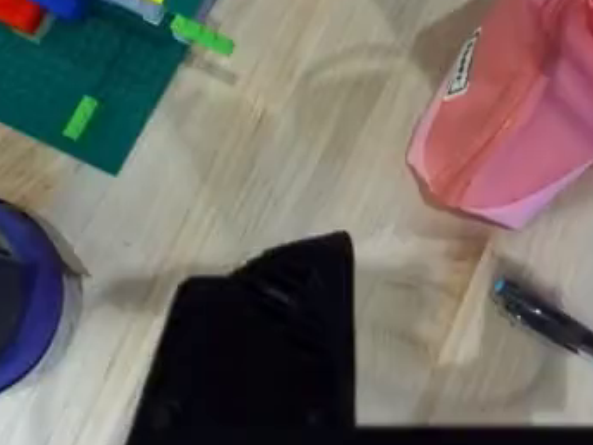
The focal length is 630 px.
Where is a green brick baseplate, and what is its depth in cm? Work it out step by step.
Location: (190, 31)
Opposite edges: (173, 23), (232, 52)
Size in pixels = sqrt((232 - 173)^2 + (52 - 23)^2) = 66 px
Actual size: about 3.1 cm
Depth = focal length * actual size / size in pixels = 630 * 3.1 / 66 = 29.6 cm
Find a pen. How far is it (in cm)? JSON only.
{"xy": [531, 311], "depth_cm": 33.8}
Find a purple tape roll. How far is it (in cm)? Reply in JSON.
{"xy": [33, 249], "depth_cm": 28.6}
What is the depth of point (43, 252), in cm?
29.1
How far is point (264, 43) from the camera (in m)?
0.366
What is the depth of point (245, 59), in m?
0.363
